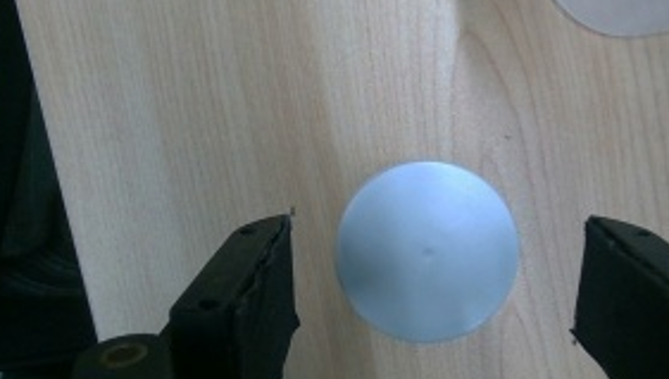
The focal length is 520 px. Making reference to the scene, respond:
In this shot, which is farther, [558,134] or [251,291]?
[558,134]

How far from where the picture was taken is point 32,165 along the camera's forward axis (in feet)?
0.844

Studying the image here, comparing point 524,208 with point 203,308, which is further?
point 524,208

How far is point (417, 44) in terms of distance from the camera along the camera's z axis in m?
0.160

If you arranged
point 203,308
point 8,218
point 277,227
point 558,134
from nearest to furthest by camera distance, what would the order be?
point 203,308, point 277,227, point 558,134, point 8,218

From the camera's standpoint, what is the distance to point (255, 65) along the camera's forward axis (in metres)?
0.165

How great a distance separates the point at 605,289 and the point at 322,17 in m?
0.116

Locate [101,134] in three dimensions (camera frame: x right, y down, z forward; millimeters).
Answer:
(-71, -17, 170)

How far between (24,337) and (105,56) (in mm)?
211

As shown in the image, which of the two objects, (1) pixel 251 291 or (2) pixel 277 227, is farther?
(2) pixel 277 227

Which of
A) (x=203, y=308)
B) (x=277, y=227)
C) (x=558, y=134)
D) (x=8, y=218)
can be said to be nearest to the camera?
(x=203, y=308)

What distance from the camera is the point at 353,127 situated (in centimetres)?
16.3

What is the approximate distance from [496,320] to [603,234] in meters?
0.082

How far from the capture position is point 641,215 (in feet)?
0.515

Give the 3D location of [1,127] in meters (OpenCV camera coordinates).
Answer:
(-0.147, -0.027, 0.249)

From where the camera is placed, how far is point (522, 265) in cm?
16.1

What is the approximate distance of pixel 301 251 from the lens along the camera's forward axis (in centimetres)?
16.6

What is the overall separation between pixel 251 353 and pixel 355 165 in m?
0.095

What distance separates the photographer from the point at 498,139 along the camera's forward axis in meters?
0.160

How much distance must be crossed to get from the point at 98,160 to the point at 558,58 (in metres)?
0.147

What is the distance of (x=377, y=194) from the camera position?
0.368 ft

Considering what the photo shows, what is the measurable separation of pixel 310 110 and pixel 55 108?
7.8 cm

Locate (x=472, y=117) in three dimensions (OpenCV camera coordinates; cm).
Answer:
(4.4, -2.2, 16.0)
